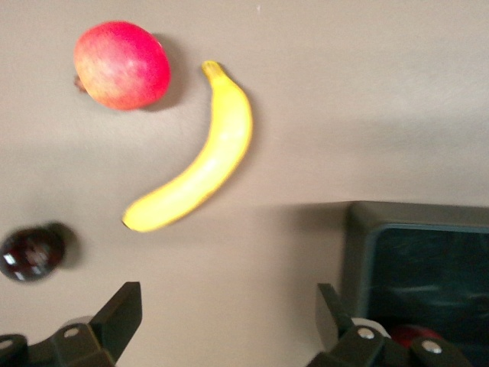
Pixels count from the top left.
**Give the horizontal offset in the image from the fingertips to the pinkish-red fruit seen at (121, 61).**
Left by 3.6 inches.

**In order to align with the banana seen at (177, 198), should the arm translate left or right?**
Left.

**How deep is the banana seen at (177, 198) relative to the fingertips, in the gripper's pointing direction?**
Approx. 5.0 inches.

